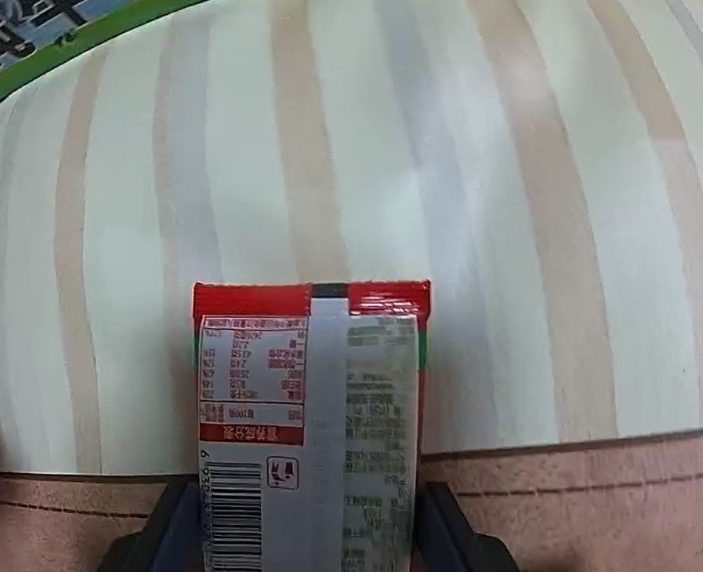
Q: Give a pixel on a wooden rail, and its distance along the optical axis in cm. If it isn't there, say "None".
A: None
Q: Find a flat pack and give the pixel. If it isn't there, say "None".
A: column 309, row 487
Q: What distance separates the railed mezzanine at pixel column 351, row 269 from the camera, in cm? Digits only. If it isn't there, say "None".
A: None
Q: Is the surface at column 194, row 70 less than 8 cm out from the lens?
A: nope
